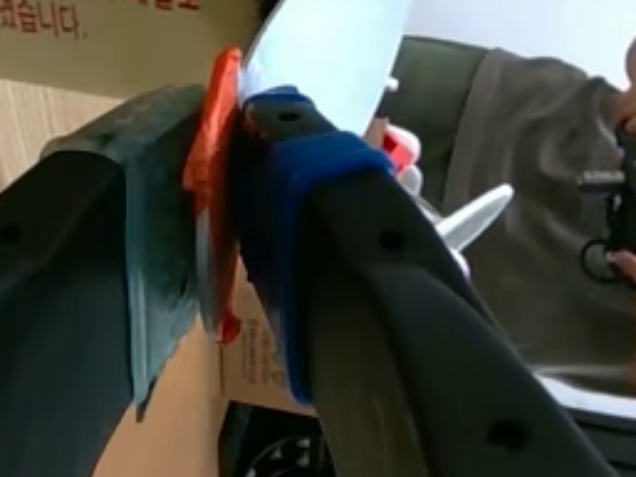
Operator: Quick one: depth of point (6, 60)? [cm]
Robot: Approximately 17.0 cm.
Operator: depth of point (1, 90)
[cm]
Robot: Approximately 27.8 cm.
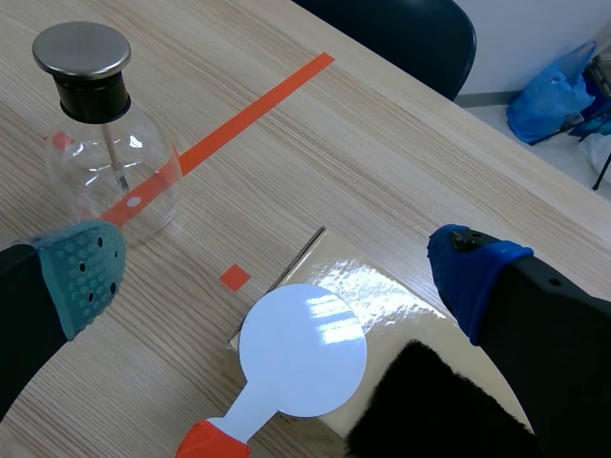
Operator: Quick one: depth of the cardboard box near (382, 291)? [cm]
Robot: Approximately 22.6 cm.
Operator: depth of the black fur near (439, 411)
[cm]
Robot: Approximately 19.1 cm.
